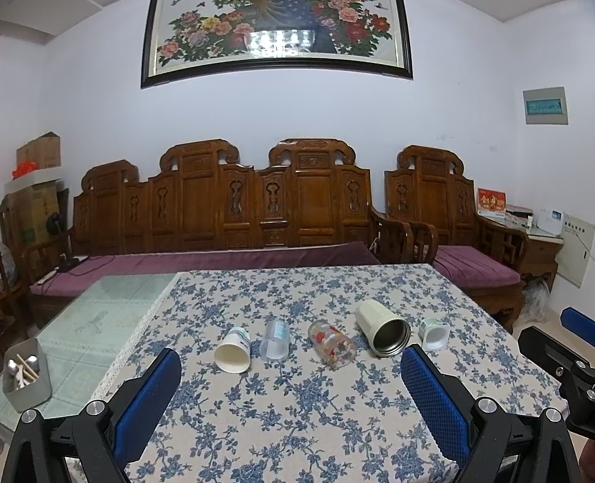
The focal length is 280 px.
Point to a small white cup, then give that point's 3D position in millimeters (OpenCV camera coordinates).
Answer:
(433,334), at (300, 197, 523)

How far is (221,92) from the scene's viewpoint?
59.53 inches

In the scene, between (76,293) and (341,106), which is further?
(341,106)

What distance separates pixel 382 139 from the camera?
1.627m

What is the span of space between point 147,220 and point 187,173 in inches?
15.85

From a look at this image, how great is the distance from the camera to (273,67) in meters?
1.485

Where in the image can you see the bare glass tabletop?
(87, 325)

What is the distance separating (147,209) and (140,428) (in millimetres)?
1811

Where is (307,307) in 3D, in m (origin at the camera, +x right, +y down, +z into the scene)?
(0.028, 0.178, 0.729)

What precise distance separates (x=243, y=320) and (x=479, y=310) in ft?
2.243

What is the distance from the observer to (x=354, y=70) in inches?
59.24

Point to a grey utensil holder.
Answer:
[27, 381]

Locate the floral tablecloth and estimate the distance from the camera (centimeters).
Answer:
(292, 415), 37.9 centimeters

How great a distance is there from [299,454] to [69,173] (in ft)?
7.660

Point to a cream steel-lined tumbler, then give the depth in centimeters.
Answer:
[382,328], 53.3 centimeters

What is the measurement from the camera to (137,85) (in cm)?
144.2

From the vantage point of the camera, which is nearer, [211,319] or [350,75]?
[211,319]

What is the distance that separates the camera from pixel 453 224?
1.654m

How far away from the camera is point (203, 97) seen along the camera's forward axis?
4.961ft

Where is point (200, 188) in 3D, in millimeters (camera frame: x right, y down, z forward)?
(-591, -339, 1602)

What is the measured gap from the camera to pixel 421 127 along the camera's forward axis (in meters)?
1.608

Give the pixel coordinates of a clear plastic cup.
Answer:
[275,341]

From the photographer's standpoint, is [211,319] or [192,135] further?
[192,135]
